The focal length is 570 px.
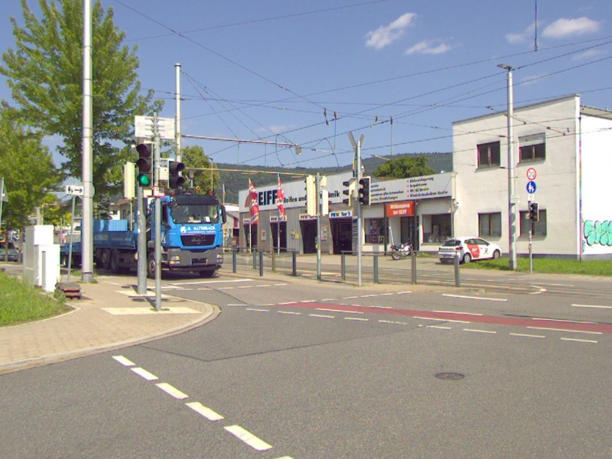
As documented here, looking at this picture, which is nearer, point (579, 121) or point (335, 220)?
point (579, 121)

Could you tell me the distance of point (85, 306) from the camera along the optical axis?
10.0 metres

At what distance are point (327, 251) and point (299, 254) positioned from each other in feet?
16.8

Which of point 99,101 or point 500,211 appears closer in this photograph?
point 99,101

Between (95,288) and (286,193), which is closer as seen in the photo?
(95,288)

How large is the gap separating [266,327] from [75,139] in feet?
47.2

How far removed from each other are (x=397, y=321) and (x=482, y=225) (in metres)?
29.8

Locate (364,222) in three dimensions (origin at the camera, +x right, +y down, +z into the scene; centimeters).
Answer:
(464, -52, 4732)

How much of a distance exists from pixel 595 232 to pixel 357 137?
22353mm

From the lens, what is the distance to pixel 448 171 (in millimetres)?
39654

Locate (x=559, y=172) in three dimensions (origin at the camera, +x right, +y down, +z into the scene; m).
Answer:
(13.90, -3.03, 33.92)

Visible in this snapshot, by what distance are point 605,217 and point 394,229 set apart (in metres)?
14.1

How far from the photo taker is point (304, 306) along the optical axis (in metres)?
11.7

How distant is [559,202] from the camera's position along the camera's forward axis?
111 feet

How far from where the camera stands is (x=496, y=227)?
1477 inches

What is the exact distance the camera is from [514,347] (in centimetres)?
828

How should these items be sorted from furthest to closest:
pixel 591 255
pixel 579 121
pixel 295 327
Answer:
pixel 579 121
pixel 591 255
pixel 295 327

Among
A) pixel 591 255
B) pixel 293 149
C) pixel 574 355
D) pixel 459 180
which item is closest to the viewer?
pixel 574 355

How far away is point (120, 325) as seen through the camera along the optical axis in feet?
27.3

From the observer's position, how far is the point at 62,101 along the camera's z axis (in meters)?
18.6

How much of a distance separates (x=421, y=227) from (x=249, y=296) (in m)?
30.2

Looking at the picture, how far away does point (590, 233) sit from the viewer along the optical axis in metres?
34.6

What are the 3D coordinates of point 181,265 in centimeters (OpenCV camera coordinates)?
(-454, 127, 2034)
